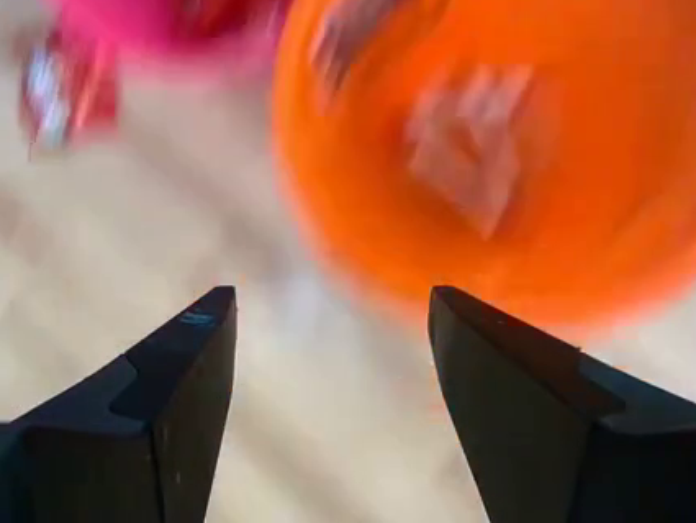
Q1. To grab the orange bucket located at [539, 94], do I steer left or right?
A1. Right!

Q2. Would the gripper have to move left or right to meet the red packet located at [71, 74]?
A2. Left, no doubt.

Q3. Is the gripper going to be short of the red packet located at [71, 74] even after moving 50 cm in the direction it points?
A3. no

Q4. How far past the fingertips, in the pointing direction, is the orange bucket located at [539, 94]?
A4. 19.4 cm forward.

